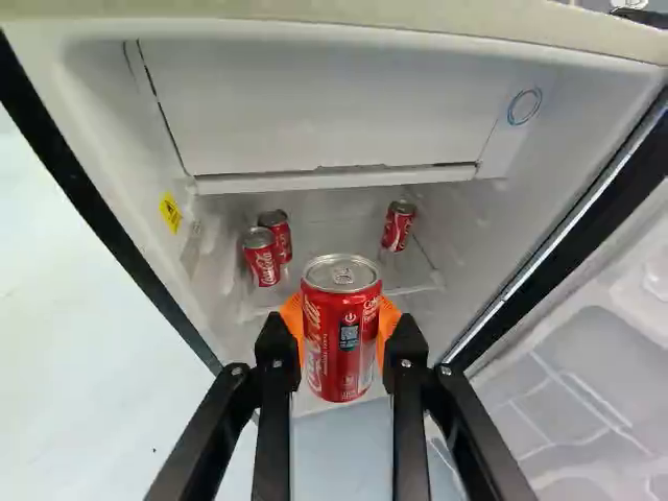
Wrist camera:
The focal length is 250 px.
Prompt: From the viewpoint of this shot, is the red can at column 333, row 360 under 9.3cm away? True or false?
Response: False

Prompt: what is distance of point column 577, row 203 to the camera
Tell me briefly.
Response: Point column 577, row 203 appears at a camera distance of 26.8cm.

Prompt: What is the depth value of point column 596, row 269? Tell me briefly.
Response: Point column 596, row 269 is at a depth of 23.6cm.

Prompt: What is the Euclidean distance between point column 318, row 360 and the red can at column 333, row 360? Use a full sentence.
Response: The segment joining point column 318, row 360 and the red can at column 333, row 360 has a length of 1.1cm.

